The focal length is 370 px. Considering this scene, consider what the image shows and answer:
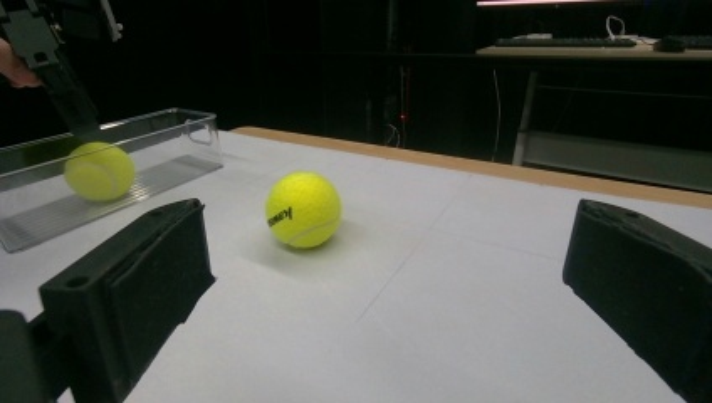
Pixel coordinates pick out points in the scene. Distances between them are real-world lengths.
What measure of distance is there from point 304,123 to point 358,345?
1.340m

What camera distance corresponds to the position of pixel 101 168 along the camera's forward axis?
1.241 feet

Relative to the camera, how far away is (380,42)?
1.566 m

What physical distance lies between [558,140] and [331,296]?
1.580 meters

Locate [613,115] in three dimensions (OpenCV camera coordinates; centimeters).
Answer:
(103.5, -34.6, 145.0)

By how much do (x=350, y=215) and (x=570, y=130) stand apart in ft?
4.961

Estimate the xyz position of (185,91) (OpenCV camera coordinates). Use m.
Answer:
(-0.484, -0.314, 1.038)

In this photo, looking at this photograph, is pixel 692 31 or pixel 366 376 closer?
pixel 366 376

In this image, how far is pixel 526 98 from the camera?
4.954 ft

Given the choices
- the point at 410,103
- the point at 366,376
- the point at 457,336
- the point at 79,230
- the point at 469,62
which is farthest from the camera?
the point at 410,103

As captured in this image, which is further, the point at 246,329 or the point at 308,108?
the point at 308,108

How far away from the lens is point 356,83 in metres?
1.523

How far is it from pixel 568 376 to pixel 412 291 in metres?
0.107

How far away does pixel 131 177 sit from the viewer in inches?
16.07

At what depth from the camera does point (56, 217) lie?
0.355 m

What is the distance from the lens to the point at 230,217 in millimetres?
380

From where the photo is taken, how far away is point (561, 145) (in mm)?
1539

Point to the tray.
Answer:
(168,126)
